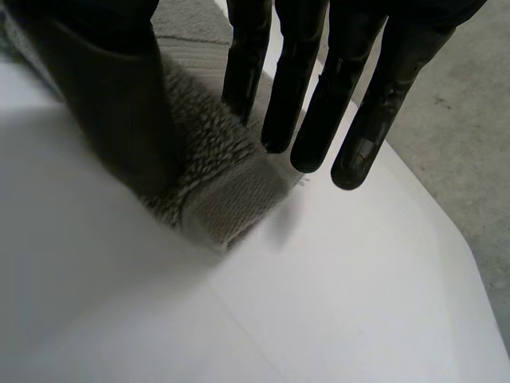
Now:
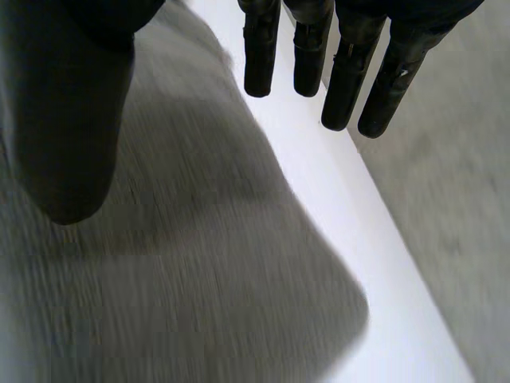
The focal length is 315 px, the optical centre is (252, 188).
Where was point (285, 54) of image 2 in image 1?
out of view
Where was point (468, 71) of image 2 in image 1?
out of view
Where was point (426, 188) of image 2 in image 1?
out of view
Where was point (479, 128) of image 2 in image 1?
out of view
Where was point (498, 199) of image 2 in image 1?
out of view
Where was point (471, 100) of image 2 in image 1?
out of view
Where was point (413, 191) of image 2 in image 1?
out of view
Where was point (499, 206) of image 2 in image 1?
out of view
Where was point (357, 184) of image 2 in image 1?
out of view
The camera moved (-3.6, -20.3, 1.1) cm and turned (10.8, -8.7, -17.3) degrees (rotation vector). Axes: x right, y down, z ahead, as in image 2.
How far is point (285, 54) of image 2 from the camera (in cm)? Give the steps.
Same point in image 1: out of view, so can't triangulate
Depth ≈ 58.4 cm
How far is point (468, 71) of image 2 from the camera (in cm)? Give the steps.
Same point in image 1: out of view, so can't triangulate
Depth ≈ 51.8 cm
